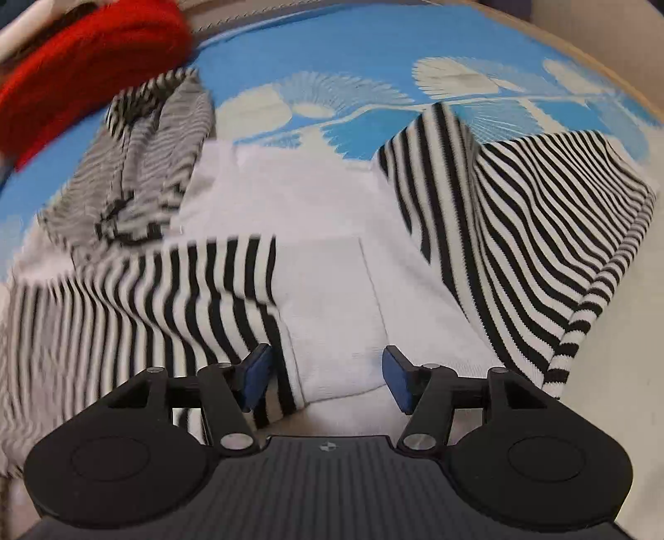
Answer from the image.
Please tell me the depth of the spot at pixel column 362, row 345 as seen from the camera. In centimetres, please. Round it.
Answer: 16 centimeters
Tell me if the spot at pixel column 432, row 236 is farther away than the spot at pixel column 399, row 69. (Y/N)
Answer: N
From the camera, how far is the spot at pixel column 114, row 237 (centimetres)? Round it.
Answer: 24 centimeters
